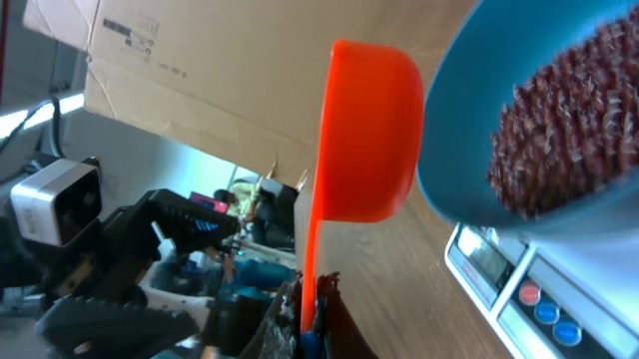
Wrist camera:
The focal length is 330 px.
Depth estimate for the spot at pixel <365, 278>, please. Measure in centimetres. about 43.7 centimetres
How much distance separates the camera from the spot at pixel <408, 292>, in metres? about 0.341 metres
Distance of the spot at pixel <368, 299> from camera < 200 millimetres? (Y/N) N
